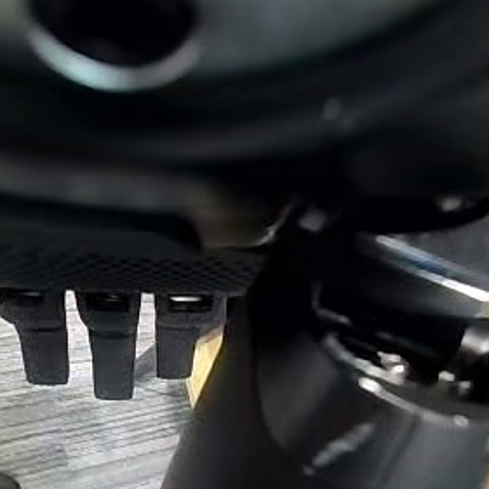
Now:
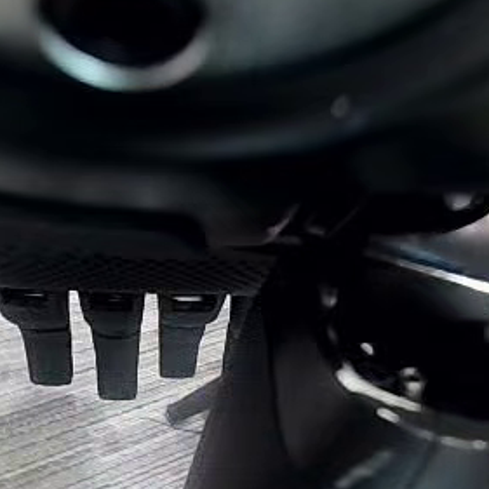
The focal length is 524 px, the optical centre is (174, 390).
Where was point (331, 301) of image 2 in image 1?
on the gripper
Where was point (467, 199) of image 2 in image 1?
on the gripper
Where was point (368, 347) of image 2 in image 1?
on the gripper
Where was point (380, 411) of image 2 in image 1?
on the gripper
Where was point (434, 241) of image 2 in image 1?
on the gripper
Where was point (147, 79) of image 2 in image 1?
on the gripper
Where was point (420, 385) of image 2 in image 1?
on the gripper
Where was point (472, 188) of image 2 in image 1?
on the gripper
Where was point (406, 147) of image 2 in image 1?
on the gripper
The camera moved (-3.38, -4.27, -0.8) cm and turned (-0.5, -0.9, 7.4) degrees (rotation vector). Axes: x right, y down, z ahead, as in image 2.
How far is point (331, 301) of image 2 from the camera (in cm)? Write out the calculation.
Match in image 1: it moves with the camera, so can't triangulate
Depth: about 5.5 cm
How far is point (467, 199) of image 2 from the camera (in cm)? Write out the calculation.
Match in image 1: it moves with the camera, so can't triangulate
Depth: about 5.5 cm
